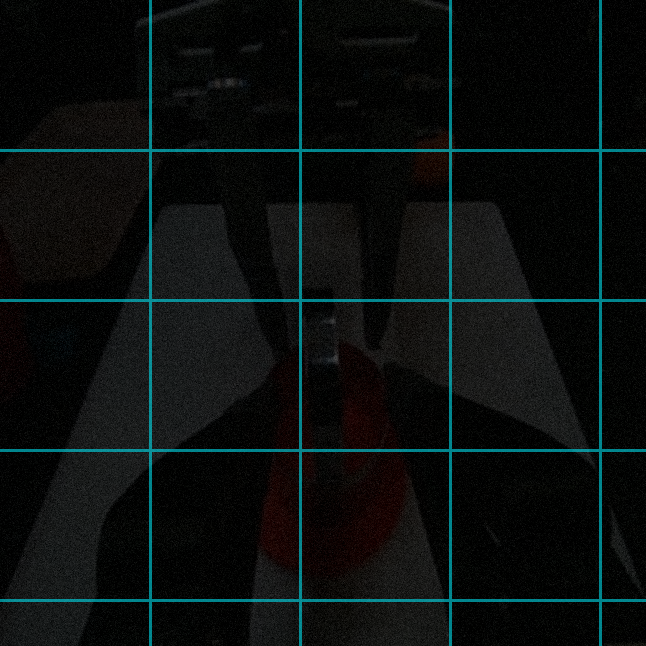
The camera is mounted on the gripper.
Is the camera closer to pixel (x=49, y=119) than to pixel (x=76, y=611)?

no

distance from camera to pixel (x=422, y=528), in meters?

0.170m

